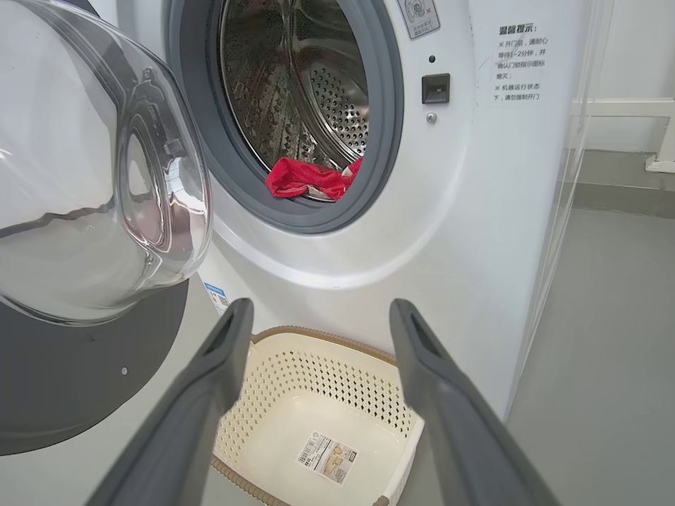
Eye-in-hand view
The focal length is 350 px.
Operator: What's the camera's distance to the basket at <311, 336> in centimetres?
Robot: 54.4 cm
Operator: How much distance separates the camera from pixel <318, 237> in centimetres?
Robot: 46.9 cm
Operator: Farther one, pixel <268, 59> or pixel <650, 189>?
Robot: pixel <650, 189>
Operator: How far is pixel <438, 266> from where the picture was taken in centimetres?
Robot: 35.9 cm
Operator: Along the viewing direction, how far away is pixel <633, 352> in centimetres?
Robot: 57.7 cm
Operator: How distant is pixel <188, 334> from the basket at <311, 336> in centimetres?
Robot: 39.0 cm
